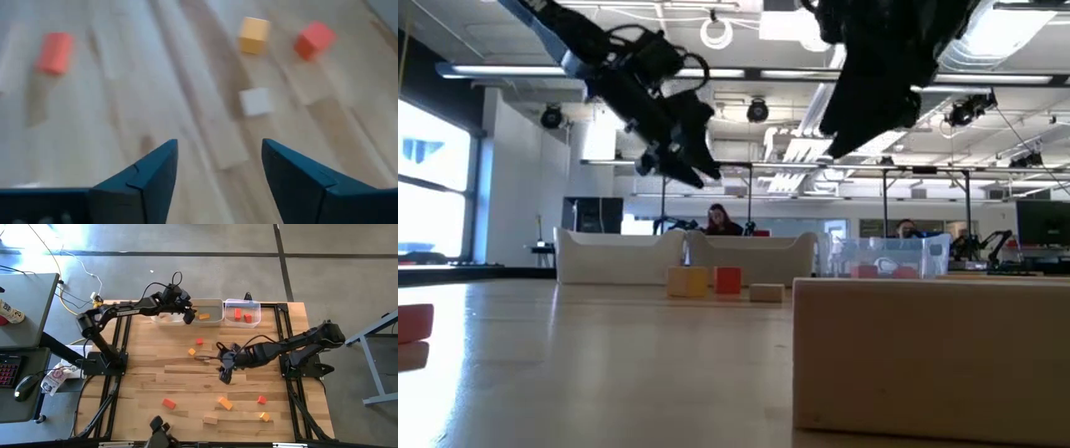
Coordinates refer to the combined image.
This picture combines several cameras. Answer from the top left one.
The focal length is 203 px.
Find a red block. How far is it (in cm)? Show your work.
Pixel: (313, 38)
Edge pixels: (303, 29), (323, 51)
Apparent span = sqrt((323 - 303)^2 + (51 - 29)^2) = 30 px
True span ≈ 3.6 cm
Distance from the camera = focal length * true span / apparent span = 203 * 3.6 / 30 = 24.4 cm
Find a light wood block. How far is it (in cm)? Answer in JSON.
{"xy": [252, 36], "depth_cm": 24.3}
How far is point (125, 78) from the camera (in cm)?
27.6
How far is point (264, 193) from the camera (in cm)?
21.6
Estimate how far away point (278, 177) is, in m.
0.087
